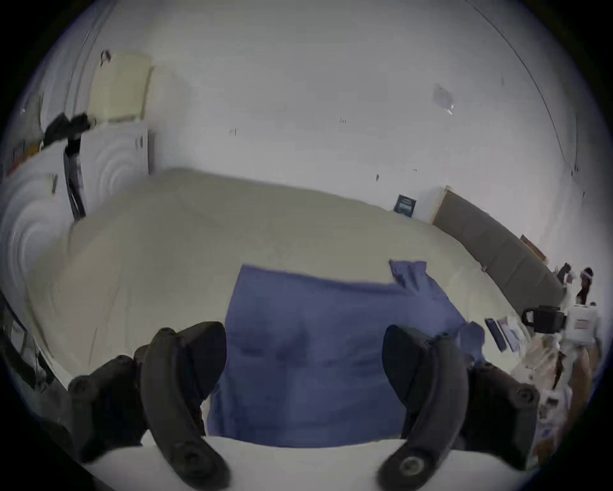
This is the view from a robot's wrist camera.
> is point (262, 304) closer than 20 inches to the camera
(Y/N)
Y
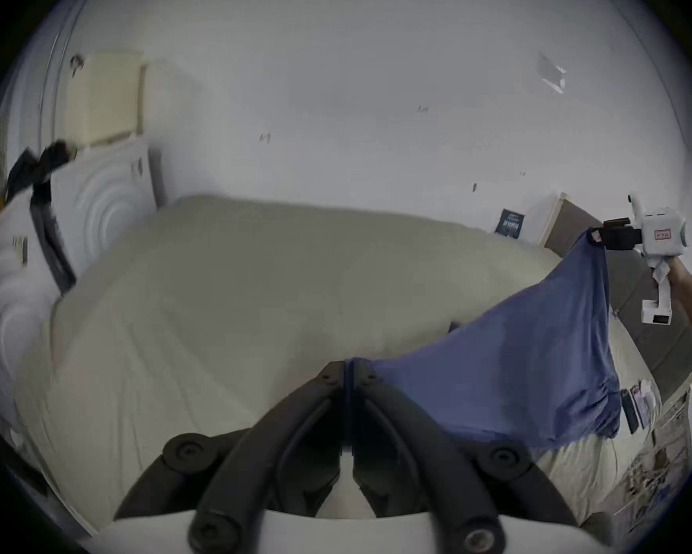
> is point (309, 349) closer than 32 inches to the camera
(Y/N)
Y
